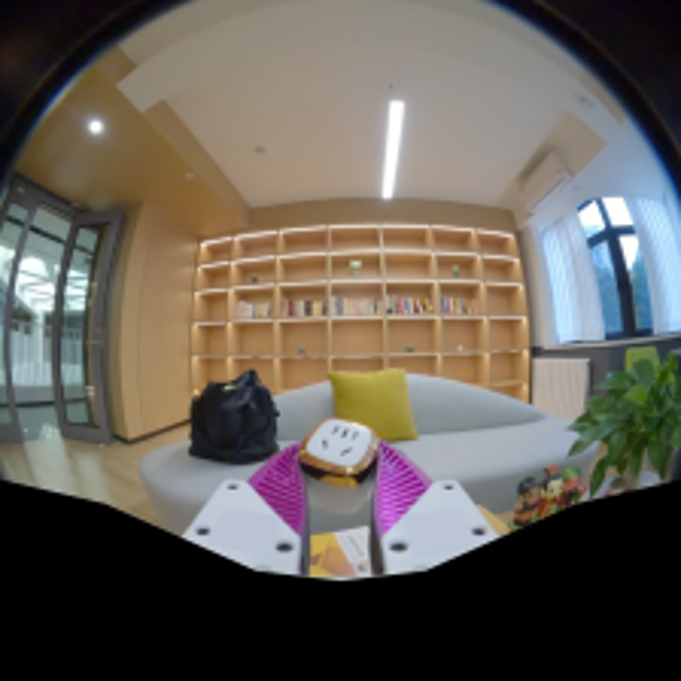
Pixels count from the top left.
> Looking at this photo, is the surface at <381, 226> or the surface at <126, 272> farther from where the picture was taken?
the surface at <381, 226>
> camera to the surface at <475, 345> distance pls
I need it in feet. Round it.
9 ft
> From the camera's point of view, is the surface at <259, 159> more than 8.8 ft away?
no
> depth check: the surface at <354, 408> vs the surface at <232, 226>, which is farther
the surface at <232, 226>
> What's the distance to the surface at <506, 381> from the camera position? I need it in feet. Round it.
9 ft
